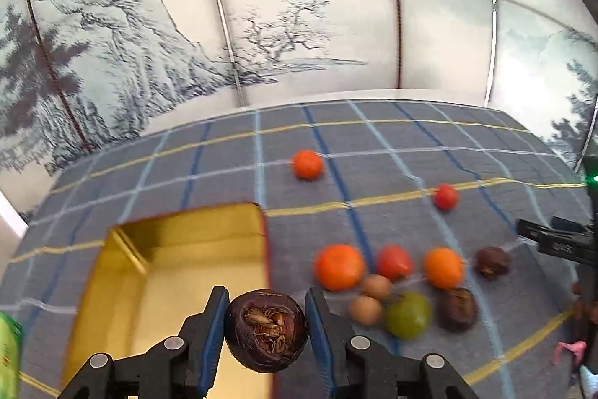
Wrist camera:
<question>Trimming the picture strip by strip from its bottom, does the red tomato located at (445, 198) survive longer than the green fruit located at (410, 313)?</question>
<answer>yes</answer>
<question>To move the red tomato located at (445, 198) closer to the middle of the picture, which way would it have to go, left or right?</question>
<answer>left</answer>
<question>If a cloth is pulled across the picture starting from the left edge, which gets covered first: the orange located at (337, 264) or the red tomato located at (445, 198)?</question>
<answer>the orange</answer>
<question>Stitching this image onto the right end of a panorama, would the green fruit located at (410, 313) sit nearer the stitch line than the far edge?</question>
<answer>no</answer>
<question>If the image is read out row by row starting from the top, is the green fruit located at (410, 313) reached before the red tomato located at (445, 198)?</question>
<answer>no</answer>
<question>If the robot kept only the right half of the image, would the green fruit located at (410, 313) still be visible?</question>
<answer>yes</answer>
